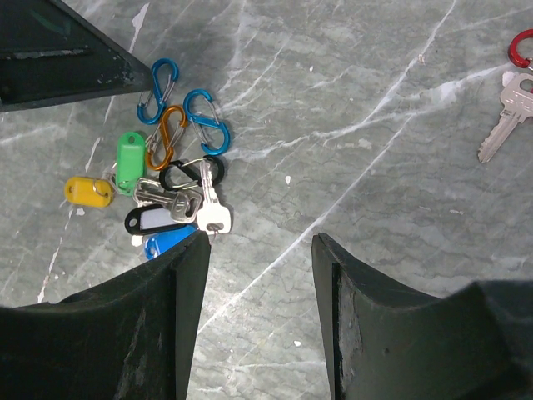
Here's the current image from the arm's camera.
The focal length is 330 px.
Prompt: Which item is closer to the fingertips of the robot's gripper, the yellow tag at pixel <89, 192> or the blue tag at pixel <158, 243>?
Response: the blue tag

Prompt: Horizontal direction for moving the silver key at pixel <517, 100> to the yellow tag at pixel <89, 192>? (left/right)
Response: left

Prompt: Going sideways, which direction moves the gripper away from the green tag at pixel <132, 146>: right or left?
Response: right

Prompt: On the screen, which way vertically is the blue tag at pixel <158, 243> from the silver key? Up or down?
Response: down

